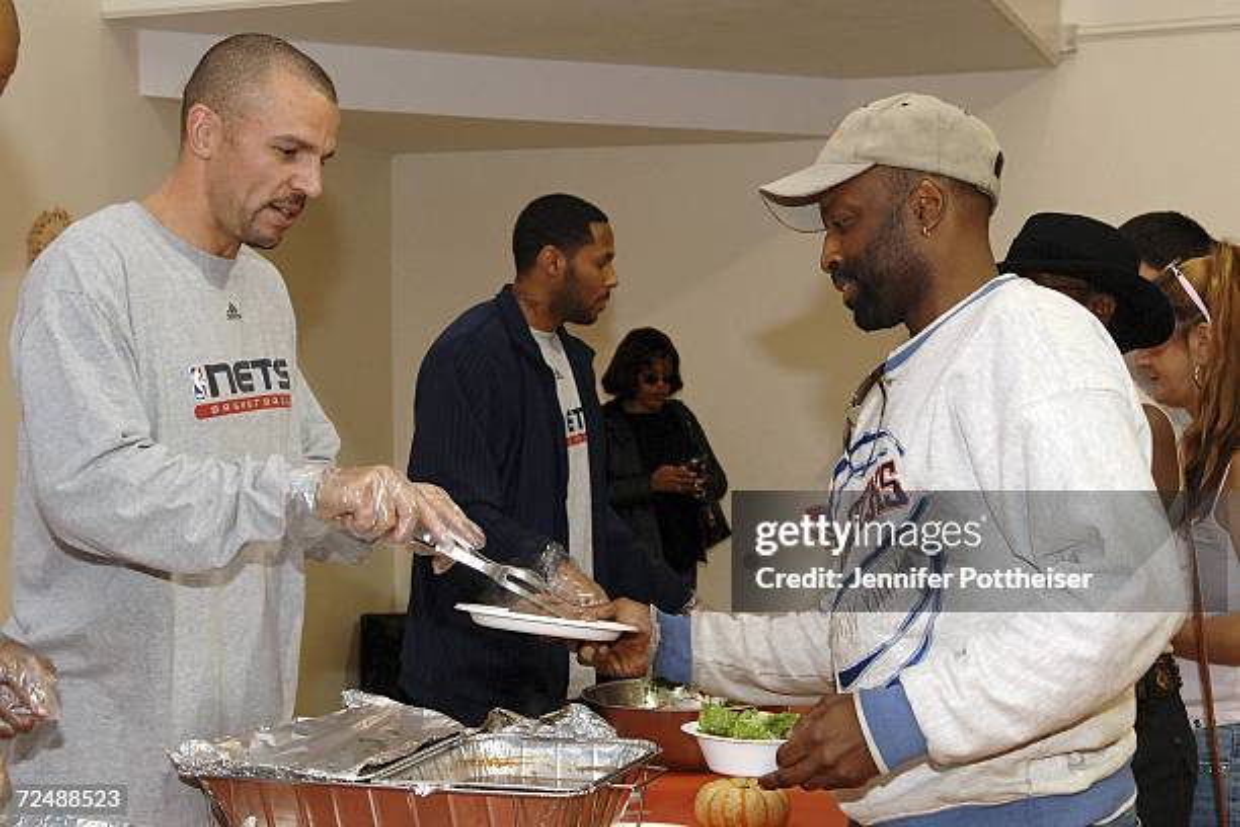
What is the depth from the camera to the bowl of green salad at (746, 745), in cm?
258.8
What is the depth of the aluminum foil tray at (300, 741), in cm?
196.4
